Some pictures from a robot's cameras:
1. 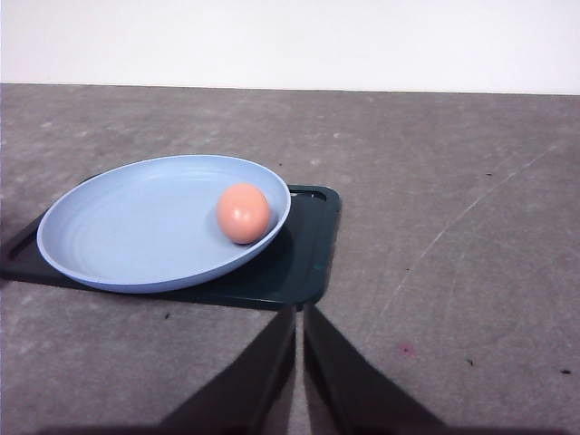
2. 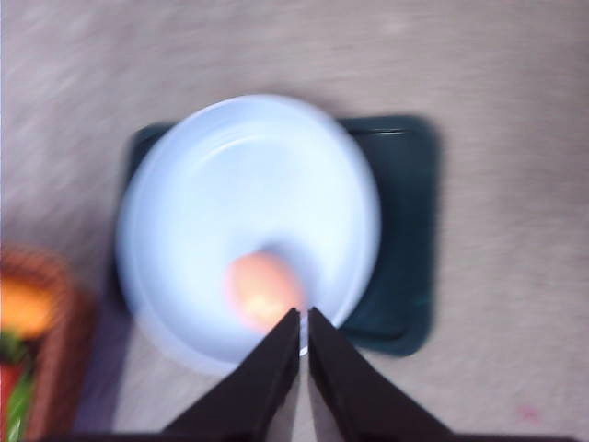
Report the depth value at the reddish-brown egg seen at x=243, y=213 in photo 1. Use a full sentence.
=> The image puts the reddish-brown egg seen at x=243, y=213 in photo 1 at a depth of 31.6 cm.
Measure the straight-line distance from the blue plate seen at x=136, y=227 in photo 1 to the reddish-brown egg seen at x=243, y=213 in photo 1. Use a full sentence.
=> Going straight from the blue plate seen at x=136, y=227 in photo 1 to the reddish-brown egg seen at x=243, y=213 in photo 1 covers 11.2 cm.
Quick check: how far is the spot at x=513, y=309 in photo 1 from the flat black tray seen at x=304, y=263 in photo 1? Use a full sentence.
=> Going straight from the spot at x=513, y=309 in photo 1 to the flat black tray seen at x=304, y=263 in photo 1 covers 15.0 cm.
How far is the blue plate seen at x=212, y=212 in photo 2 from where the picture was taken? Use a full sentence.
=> As far as I can tell, the blue plate seen at x=212, y=212 in photo 2 is 33.5 cm from the camera.
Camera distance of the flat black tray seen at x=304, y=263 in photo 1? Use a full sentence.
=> The z-distance from the camera to the flat black tray seen at x=304, y=263 in photo 1 is 32.2 cm.
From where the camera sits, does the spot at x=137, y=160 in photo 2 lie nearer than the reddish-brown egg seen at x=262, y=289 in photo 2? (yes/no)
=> No
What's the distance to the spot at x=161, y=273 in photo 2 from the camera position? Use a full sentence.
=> The spot at x=161, y=273 in photo 2 has a depth from the camera of 33.3 cm.
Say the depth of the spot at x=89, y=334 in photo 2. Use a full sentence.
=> The range from the camera to the spot at x=89, y=334 in photo 2 is 35.9 cm.
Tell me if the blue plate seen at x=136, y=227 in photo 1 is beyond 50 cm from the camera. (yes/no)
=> No
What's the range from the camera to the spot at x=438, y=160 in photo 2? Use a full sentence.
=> Measured from the camera, the spot at x=438, y=160 in photo 2 is 28.1 cm away.
